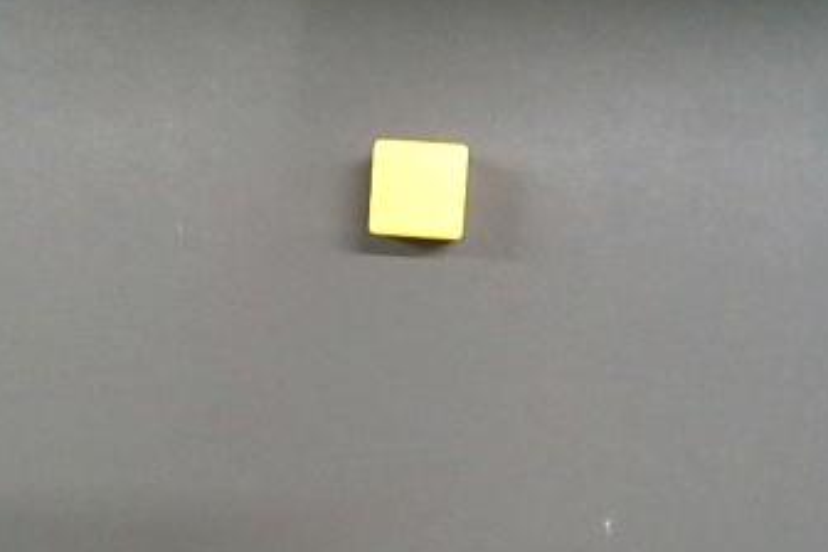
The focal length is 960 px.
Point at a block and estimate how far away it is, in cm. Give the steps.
Location: (417, 190)
Opposite edges: (414, 241), (421, 140)
Apparent size = √((421 - 414)² + (241 - 140)²) = 101 px
Real size ≈ 5.3 cm
Depth = focal length · real size / apparent size = 960 · 5.3 / 101 = 50.4 cm
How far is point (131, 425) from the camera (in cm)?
58.1
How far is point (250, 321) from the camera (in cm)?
56.9
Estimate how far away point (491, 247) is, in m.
0.556
